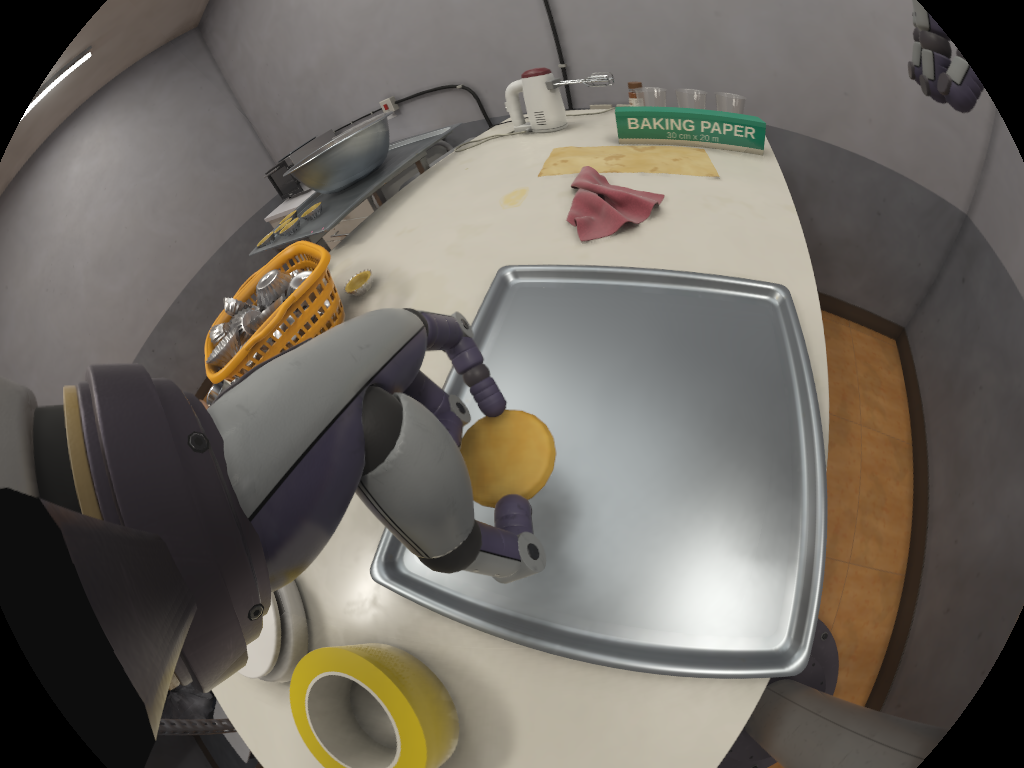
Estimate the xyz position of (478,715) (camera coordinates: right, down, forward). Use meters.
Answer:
(-0.022, 0.221, 0.146)

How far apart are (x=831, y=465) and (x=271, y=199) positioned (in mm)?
3750

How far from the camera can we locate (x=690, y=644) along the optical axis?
143mm

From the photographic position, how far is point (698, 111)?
43.9 centimetres

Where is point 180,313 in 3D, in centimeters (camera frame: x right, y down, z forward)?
(-251.5, -53.5, 162.4)

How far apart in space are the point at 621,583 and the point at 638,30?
1330mm

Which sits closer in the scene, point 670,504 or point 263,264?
point 670,504

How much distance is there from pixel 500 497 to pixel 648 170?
0.558 m

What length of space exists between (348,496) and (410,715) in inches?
6.91

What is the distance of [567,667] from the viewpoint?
0.156 metres

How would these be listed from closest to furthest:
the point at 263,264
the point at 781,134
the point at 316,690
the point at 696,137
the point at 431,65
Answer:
the point at 316,690 → the point at 696,137 → the point at 781,134 → the point at 431,65 → the point at 263,264

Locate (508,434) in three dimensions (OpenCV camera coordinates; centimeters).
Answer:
(-0.2, 2.7, 17.5)

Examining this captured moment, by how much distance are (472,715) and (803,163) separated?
1.468 meters

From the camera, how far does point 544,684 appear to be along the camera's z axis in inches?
6.01

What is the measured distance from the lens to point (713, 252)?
0.315 meters

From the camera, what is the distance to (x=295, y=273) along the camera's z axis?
0.411 m

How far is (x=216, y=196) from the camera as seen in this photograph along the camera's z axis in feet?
5.147

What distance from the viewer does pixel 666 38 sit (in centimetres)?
55.6

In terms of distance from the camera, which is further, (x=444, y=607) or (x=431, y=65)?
(x=431, y=65)

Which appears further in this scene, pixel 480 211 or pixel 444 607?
pixel 480 211

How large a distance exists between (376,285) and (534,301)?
0.252 m

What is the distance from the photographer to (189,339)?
68.69 inches

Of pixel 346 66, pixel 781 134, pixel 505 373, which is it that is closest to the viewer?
pixel 505 373
